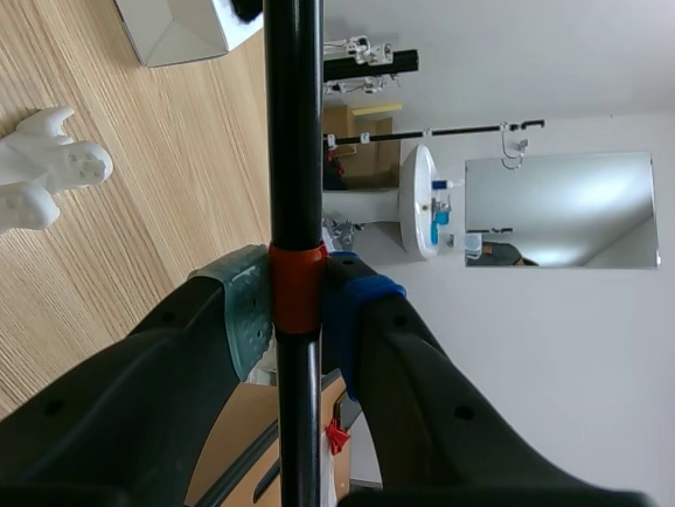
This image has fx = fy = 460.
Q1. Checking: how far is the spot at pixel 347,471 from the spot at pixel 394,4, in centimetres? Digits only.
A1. 164.6

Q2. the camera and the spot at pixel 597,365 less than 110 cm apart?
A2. No.

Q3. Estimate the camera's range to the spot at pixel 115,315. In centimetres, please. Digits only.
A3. 33.8

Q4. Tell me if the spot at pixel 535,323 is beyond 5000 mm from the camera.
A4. No.

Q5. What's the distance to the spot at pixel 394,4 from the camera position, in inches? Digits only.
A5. 69.1

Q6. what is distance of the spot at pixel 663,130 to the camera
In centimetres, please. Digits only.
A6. 227.7

